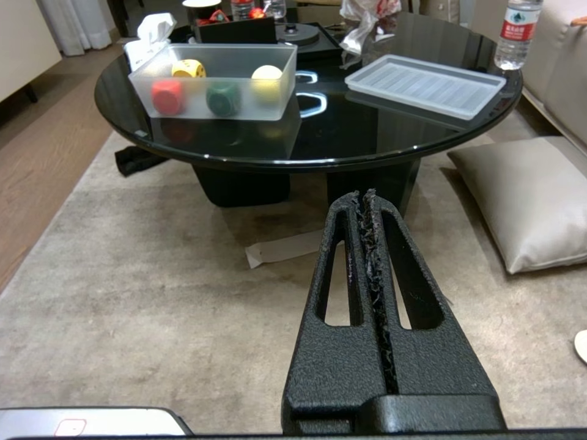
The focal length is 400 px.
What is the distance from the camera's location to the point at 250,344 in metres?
0.831

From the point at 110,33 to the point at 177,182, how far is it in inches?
64.50

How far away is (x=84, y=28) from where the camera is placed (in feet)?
7.529

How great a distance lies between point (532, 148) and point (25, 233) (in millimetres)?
1437

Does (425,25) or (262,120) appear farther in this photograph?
(425,25)

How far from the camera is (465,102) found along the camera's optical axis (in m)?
0.678

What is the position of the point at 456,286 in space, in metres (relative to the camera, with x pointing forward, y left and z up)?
(0.904, -0.378, -0.154)

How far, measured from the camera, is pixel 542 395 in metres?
0.702

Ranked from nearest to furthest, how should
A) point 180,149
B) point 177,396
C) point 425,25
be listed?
point 180,149 < point 177,396 < point 425,25

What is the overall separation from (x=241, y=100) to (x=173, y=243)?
541mm

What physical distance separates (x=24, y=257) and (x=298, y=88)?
2.798 ft

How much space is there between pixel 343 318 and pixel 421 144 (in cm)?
42.7

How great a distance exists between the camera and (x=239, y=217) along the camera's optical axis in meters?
1.139

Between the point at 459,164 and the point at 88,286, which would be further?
the point at 459,164

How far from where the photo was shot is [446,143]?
23.73 inches

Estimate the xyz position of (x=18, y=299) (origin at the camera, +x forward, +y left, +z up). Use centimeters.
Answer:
(98.0, 64.1, -18.6)

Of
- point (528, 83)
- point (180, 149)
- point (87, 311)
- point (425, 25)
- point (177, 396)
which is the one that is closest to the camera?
point (180, 149)

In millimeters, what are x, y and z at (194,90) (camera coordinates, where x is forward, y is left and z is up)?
(669, 162, 214)

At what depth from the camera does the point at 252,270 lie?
3.229ft

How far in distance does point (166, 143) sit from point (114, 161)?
88.4 cm

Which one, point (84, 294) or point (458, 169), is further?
point (458, 169)

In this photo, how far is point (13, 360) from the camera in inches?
33.65

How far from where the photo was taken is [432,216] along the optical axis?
1083 millimetres
